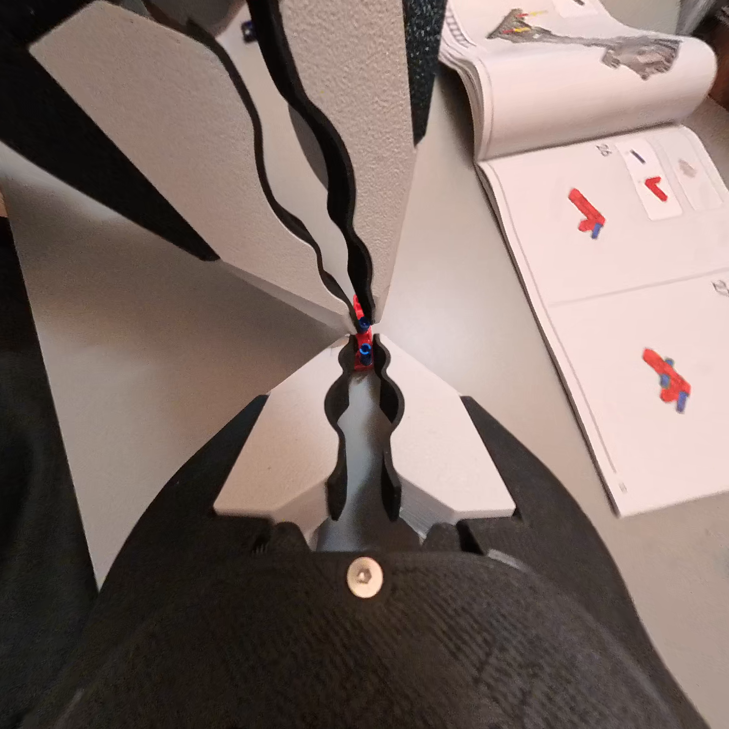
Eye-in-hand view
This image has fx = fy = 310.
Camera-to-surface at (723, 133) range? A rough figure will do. 19 cm
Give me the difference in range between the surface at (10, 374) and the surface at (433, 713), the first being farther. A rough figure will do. 12 cm
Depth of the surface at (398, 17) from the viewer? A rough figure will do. 6 cm
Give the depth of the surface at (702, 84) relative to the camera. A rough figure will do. 17 cm
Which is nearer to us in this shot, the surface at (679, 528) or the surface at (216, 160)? the surface at (216, 160)
